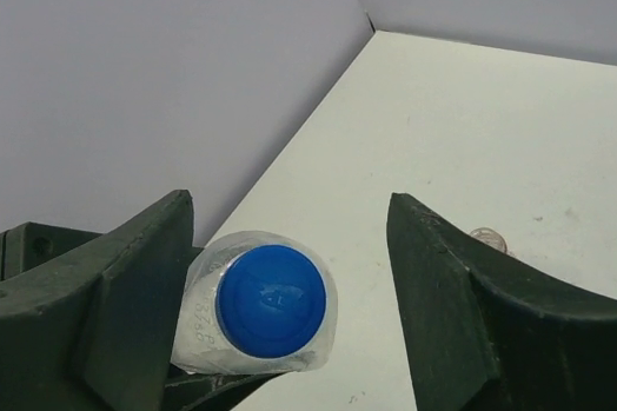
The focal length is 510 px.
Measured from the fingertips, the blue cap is 3 centimeters away.
